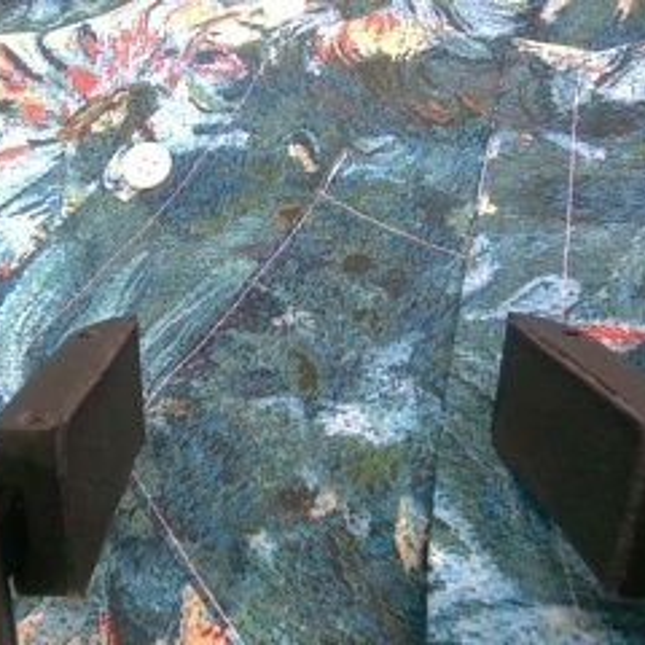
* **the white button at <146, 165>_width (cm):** 1.3
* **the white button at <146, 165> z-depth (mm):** 155
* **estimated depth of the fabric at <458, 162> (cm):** 14.4
